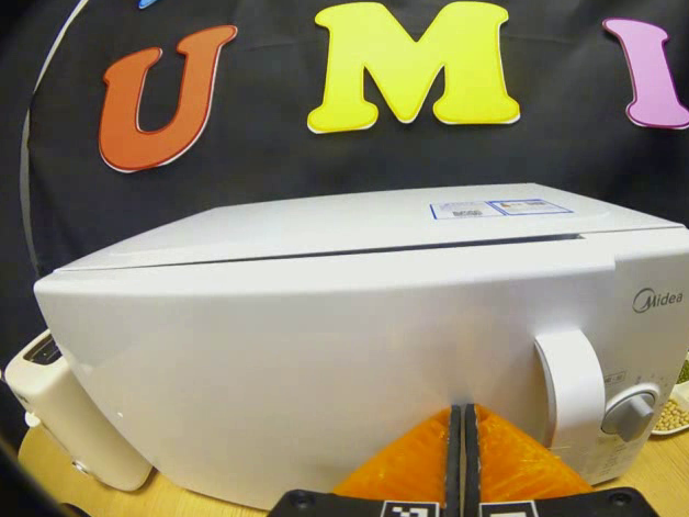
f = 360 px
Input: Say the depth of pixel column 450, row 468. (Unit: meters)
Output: 0.090
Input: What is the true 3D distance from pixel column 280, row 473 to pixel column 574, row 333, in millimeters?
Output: 187
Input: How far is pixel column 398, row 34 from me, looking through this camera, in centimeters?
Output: 46.8
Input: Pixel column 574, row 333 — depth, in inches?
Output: 4.6
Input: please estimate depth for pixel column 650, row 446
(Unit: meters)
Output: 0.185
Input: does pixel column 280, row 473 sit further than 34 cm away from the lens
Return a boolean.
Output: False
